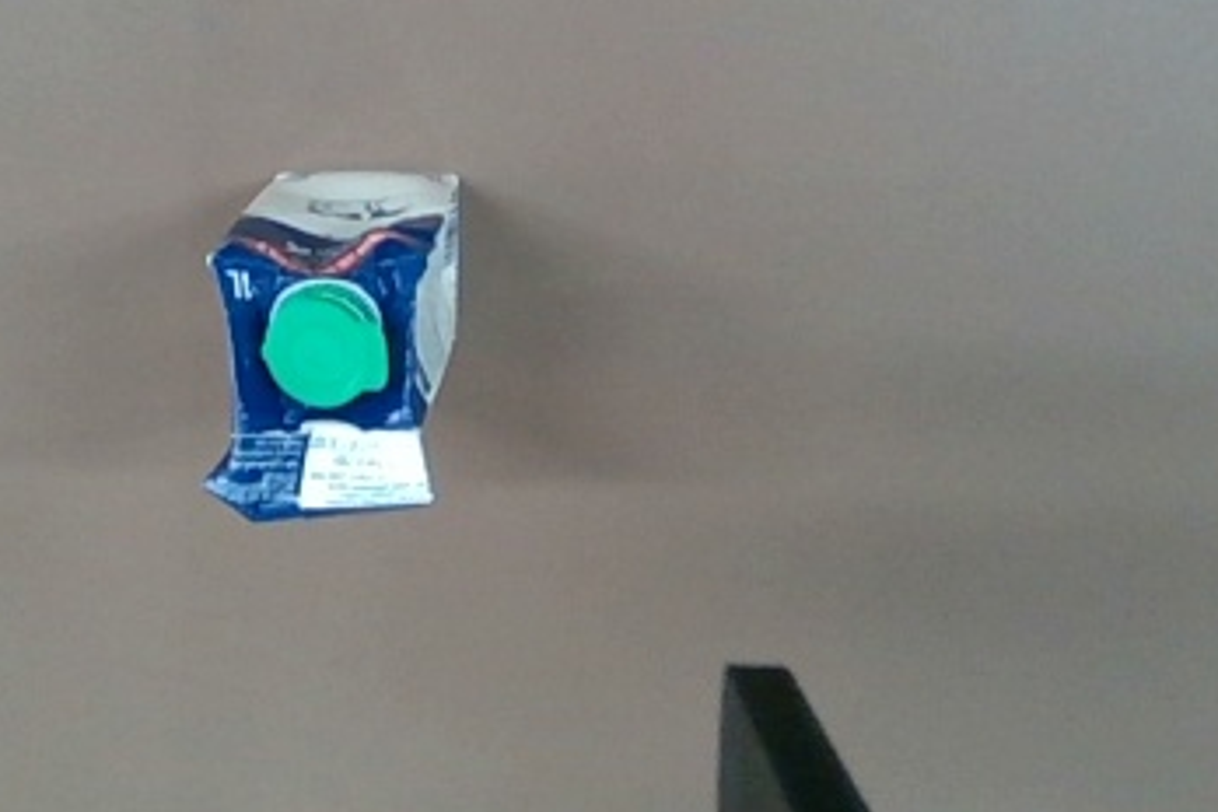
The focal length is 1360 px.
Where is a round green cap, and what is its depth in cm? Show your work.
Pixel: (327, 330)
Opposite edges: (325, 278), (325, 407)
Apparent span = 407 - 278 = 129 px
Actual span ~ 3.5 cm
Depth = focal length * actual span / apparent span = 1360 * 3.5 / 129 = 36.9 cm
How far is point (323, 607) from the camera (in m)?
0.582
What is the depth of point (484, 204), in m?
0.555
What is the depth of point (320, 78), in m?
0.550
